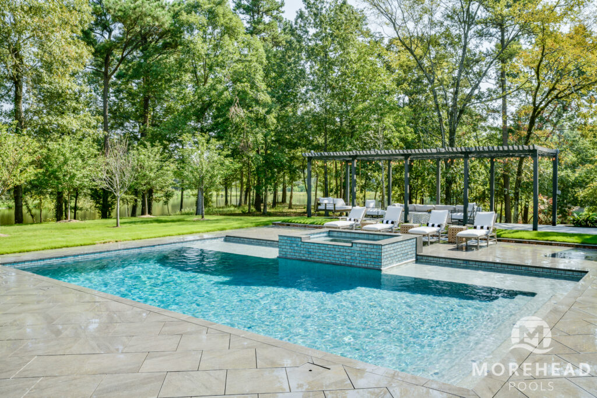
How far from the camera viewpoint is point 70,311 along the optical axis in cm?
480

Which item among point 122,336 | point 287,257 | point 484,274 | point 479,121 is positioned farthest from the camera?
point 479,121

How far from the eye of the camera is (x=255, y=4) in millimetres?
27641

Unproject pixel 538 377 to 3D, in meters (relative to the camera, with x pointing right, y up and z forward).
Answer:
(1.85, -1.38, 2.91)

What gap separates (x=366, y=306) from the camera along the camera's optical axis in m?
5.68

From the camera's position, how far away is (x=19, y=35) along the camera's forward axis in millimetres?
16953

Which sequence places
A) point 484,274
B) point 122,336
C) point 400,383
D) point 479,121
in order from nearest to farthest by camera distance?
point 400,383 → point 122,336 → point 484,274 → point 479,121

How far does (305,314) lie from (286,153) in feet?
63.4

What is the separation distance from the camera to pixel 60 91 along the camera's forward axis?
1984 centimetres

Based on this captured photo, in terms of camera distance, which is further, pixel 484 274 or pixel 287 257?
pixel 287 257

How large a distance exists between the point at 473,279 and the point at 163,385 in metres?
6.06

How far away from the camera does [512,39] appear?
17.9 meters

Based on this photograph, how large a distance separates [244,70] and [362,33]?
7449mm

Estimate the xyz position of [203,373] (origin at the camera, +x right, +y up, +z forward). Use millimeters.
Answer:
(-783, -1432, 3100)

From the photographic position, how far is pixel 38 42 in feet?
56.7

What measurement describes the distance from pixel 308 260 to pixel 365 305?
3315 millimetres

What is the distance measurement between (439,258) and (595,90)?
15338 mm

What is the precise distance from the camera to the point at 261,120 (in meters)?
23.1

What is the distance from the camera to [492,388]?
2.79m

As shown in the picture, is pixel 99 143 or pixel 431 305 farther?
pixel 99 143

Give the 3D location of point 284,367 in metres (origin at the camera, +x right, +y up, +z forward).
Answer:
(-0.12, -1.42, 3.19)

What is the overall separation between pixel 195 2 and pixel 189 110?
6.94 m

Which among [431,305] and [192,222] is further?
[192,222]
